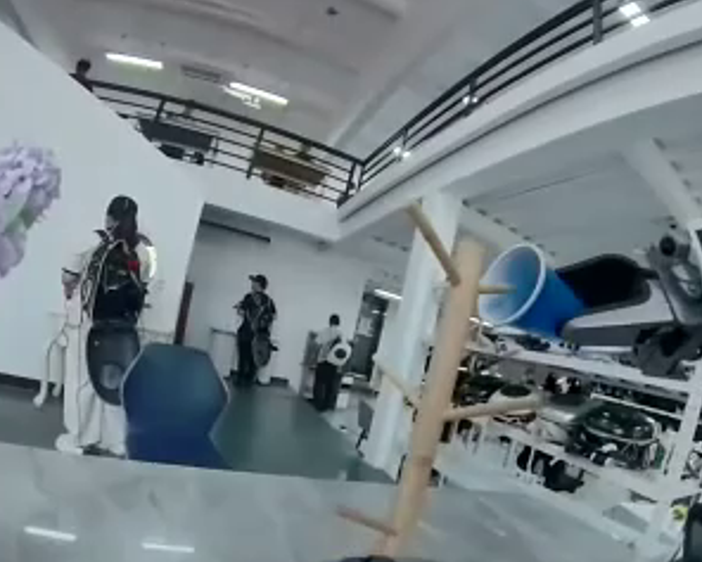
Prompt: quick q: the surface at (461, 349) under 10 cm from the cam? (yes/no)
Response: No

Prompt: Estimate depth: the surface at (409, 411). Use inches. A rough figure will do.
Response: 106 in.

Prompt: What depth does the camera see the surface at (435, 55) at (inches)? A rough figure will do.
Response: It's 185 in away.

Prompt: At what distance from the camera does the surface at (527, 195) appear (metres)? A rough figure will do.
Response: The depth is 3.12 m.

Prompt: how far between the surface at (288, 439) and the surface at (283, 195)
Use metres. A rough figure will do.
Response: Roughly 3.29 m in a straight line.

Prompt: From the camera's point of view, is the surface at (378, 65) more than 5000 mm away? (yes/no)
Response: Yes

